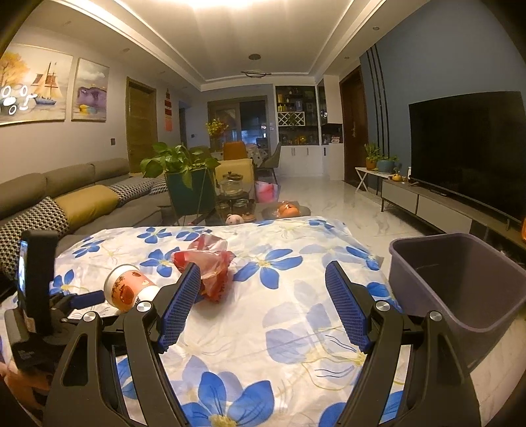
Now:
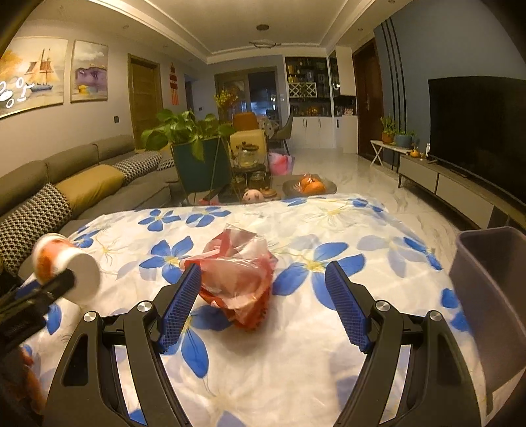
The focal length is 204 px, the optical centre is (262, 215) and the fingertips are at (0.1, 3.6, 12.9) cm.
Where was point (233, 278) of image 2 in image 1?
[203, 263]
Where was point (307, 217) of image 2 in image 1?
[268, 233]
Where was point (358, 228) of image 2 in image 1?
[305, 239]
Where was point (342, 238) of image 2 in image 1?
[289, 246]
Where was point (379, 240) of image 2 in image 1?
[319, 247]
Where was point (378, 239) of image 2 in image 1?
[318, 247]
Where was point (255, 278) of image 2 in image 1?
[216, 261]
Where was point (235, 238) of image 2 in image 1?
[208, 240]
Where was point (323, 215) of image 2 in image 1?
[280, 231]
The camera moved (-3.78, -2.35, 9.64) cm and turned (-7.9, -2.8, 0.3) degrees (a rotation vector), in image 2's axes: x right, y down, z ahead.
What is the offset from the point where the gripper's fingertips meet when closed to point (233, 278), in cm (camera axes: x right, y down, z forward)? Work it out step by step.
In image 1: (203, 263)
Lens distortion: small
Corrected for the turn = (203, 263) rotated by (7.9, 2.8, -0.3) degrees = (215, 234)
Parallax in y = 234 - 278 = -44 px
Pixels from centre = 234 - 215 = 19 px
Depth = (focal length * move down - pixels from centre * move ahead) / parallax = (204 * (-2.35) - 19 * 9.64) / (-44) = (-479.4 - 183.16) / (-44) = -662.56 / (-44) = 15.1 cm
Right of the camera ≈ -2.2 cm
Down from the camera ≈ 4.9 cm
From the fingertips = (right, down, depth) - fingertips = (-2.2, 4.9, 15.1) - (0.1, 3.6, 12.9) = (-2.3, 1.3, 2.2) cm
Between the fingers? no
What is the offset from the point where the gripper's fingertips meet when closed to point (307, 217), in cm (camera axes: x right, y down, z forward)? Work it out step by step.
In image 1: (268, 233)
Lens distortion: small
Corrected for the turn = (268, 233) rotated by (7.9, 2.8, -0.3) degrees = (278, 205)
Parallax in x = 278 - 307 = -29 px
Pixels from centre = 278 - 262 = 16 px
Depth = (focal length * move right - pixels from centre * move ahead) / parallax = (204 * (-3.78) - 16 * 9.64) / (-29) = (-771.12 - 154.24) / (-29) = -925.36 / (-29) = 31.9 cm
Right of the camera = (x - centre x) * depth / focal length = (307 - 262) * 31.9 / 204 = 7.0 cm
Down from the camera = (y - centre y) * depth / focal length = (217 - 215) * 31.9 / 204 = 0.3 cm
From the fingertips = (right, down, depth) - fingertips = (7.0, 0.3, 31.9) - (0.1, 3.6, 12.9) = (6.9, -3.3, 19.0) cm
Between the fingers? no
